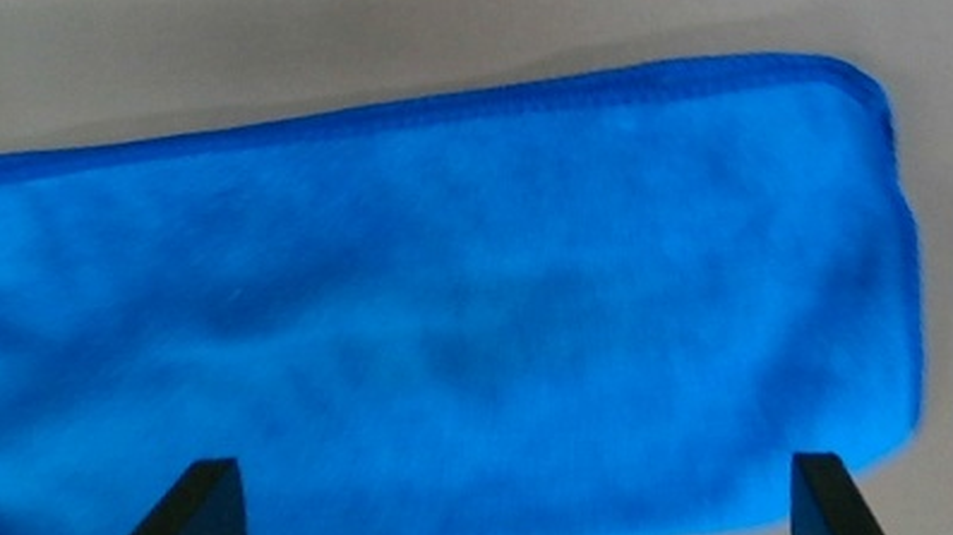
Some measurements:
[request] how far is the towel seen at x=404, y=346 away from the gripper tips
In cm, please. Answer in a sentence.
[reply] The towel seen at x=404, y=346 sits 12 centimeters from the gripper's fingertips.
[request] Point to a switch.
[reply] I don't see a switch.
